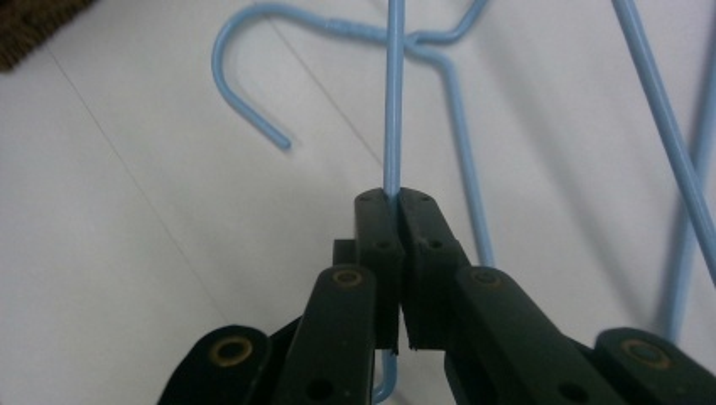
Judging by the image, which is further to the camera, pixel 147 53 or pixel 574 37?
pixel 147 53

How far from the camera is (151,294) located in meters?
0.160

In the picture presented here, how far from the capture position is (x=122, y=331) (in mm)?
160

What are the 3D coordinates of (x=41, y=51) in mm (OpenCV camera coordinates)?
(-149, -72, 173)

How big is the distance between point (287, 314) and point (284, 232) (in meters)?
0.034

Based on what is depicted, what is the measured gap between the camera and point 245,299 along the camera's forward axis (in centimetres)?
15.5

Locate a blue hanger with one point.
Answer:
(392,102)

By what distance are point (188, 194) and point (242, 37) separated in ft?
0.242

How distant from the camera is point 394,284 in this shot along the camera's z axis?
0.255ft

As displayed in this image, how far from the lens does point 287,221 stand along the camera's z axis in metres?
0.155

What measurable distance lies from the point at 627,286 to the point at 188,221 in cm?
17.9

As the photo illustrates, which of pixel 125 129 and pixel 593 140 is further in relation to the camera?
pixel 125 129

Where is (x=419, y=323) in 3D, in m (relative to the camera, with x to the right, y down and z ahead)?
(0.013, 0.025, 0.077)

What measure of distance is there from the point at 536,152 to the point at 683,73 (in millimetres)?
62

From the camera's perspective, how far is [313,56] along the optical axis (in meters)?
0.158

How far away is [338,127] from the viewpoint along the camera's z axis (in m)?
0.155

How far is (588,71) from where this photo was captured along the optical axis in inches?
5.68
